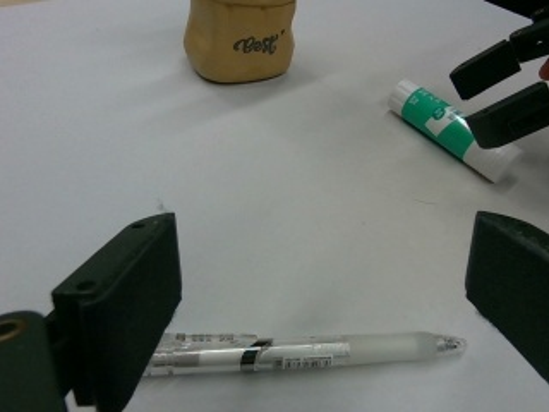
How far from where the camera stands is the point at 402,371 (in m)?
0.15

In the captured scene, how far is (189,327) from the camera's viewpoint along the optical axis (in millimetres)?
158

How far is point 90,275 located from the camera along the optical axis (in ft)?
0.23

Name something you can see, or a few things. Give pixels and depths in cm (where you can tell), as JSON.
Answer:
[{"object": "tan cup", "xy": [239, 40], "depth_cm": 25.8}, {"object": "clear pen", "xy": [309, 352]}, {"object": "glue stick", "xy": [446, 129], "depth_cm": 24.5}]

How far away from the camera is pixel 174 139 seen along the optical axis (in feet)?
0.78

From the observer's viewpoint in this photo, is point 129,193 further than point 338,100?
No

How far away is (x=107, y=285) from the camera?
6.8cm

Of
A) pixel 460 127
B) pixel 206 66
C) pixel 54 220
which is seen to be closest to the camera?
pixel 54 220

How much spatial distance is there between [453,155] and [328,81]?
0.12 metres

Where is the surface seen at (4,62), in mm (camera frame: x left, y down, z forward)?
(195, -104, 278)

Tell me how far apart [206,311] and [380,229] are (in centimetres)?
10.2

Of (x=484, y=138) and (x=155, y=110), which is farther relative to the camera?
(x=155, y=110)

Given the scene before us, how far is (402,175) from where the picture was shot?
0.774 feet

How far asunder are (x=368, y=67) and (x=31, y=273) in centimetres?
29.4

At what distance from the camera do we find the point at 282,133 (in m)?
0.25

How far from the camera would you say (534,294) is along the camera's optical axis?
7.4 centimetres

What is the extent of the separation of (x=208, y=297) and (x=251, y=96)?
16.6cm

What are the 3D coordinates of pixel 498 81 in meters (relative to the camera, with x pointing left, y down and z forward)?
(-0.157, -0.087, 0.251)
